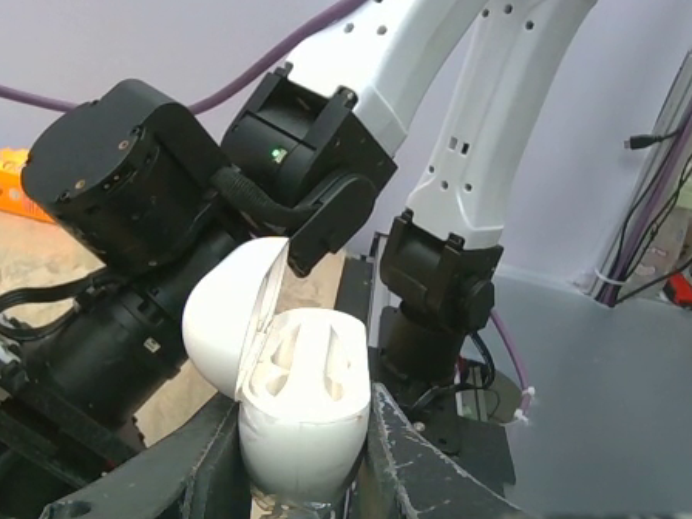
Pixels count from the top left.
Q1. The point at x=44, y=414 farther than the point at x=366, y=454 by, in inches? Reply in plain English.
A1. It's 5.4 in deeper.

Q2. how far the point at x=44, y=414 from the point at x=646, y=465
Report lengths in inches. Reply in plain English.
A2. About 18.3 in apart.

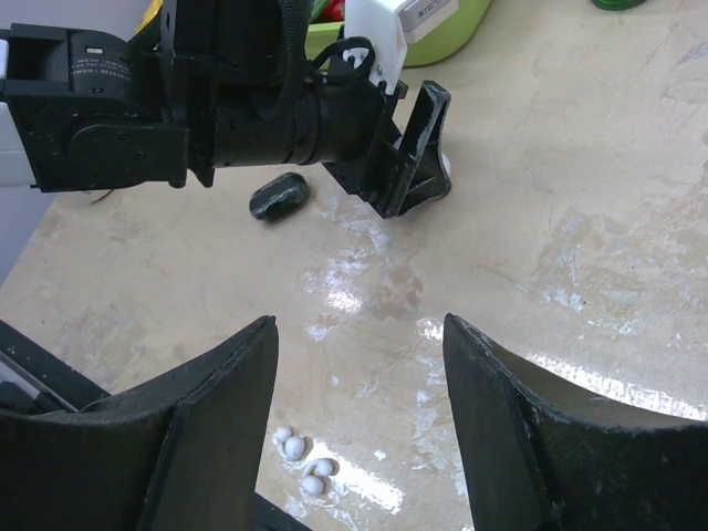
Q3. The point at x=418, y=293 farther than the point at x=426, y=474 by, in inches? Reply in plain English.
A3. It's 2.1 in deeper.

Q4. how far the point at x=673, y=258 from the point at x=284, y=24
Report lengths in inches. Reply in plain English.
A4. About 11.3 in apart.

